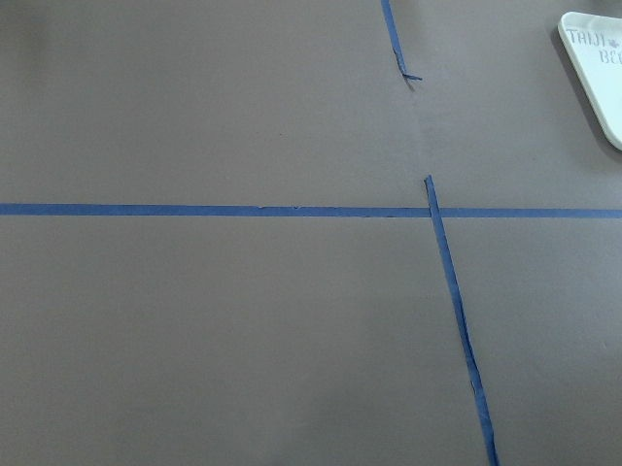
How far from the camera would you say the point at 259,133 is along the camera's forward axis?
42.1cm

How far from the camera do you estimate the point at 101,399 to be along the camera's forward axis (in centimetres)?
30.4

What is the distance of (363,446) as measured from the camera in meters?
0.33

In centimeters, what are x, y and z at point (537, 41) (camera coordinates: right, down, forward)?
(28.8, -24.8, 57.3)

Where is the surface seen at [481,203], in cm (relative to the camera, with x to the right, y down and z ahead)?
(16.7, -3.2, 44.5)

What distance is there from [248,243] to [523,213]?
27.7 centimetres

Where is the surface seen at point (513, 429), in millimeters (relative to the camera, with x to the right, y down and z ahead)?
(161, 155, 359)

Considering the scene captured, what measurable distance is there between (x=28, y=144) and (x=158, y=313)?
179 millimetres

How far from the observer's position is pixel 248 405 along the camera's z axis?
0.32 metres

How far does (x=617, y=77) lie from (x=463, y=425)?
50.3 cm

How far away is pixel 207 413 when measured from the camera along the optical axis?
12.40 inches

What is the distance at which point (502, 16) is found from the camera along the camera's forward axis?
0.58m

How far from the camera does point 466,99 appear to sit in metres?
0.50

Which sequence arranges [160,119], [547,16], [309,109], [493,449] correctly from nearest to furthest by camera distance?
1. [493,449]
2. [160,119]
3. [309,109]
4. [547,16]

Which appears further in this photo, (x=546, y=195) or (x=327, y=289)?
(x=546, y=195)

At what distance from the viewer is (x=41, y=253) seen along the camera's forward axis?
334mm

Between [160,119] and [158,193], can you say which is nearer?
[158,193]

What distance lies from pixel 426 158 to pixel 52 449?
389 mm

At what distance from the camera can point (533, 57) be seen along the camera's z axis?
0.56 metres

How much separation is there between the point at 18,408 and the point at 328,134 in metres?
0.33

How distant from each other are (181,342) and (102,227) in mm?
110

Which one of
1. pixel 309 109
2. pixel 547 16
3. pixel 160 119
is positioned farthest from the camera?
pixel 547 16

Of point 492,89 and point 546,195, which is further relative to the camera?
point 492,89
